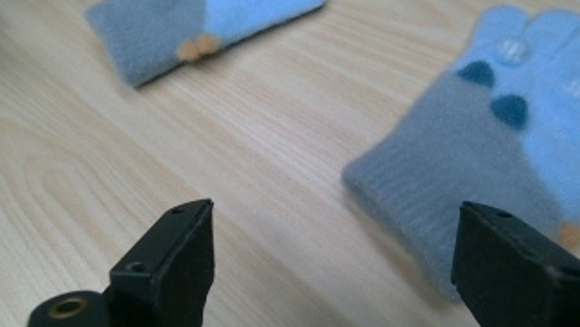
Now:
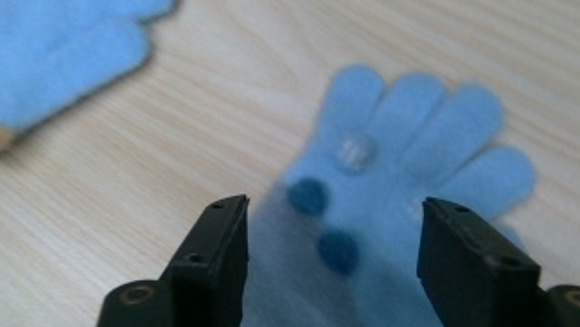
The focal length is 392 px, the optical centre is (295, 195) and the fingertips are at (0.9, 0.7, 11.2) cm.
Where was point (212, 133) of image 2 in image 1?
[377, 53]
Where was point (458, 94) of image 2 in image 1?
out of view
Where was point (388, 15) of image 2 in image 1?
out of view
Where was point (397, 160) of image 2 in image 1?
[551, 59]
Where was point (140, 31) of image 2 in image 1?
out of view
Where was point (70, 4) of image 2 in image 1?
out of view
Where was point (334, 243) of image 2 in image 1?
[505, 104]
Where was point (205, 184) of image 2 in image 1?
[372, 85]
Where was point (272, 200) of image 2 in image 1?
[442, 80]
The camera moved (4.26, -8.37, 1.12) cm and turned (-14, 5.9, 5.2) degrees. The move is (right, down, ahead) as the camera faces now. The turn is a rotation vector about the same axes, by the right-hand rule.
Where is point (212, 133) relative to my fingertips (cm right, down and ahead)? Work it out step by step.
In image 1: (377, 53)
Lens distortion: small
Without the rotation = (377, 53) rotated by (14, -5.9, -5.2) degrees = (324, -71)
Disparity in y = -71 - 133 = -204 px
Pixels from centre = -71 - 195 = -266 px
Depth = (focal length * move down - pixels from centre * move ahead) / disparity = (392 * (-8.37) - (-266) * 1.12) / (-204) = (-3281.04 - (-297.92)) / (-204) = -2983.12 / (-204) = 14.6 cm
Right of the camera = (x - centre x) * depth / focal length = (212 - 295) * 14.6 / 392 = -3.1 cm
Down from the camera = (y - centre y) * depth / focal length = (133 - 195) * 14.6 / 392 = -2.3 cm
From the fingertips = (right, down, depth) - fingertips = (-3.1, -2.3, 14.6) - (0.9, 0.7, 11.2) = (-4.0, -3.0, 3.4) cm
Between the fingers? no
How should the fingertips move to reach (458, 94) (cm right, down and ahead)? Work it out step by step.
In image 1: out of view, so can't triangulate
Depth ≈ 13.1 cm
Right of the camera = (x - centre x) * depth / focal length = (458 - 295) * 13.1 / 392 = 5.4 cm
Down from the camera = (y - centre y) * depth / focal length = (94 - 195) * 13.1 / 392 = -3.4 cm
From the fingertips = (right, down, depth) - fingertips = (5.4, -3.4, 13.1) - (0.9, 0.7, 11.2) = (4.5, -4.1, 1.9) cm
Between the fingers? no
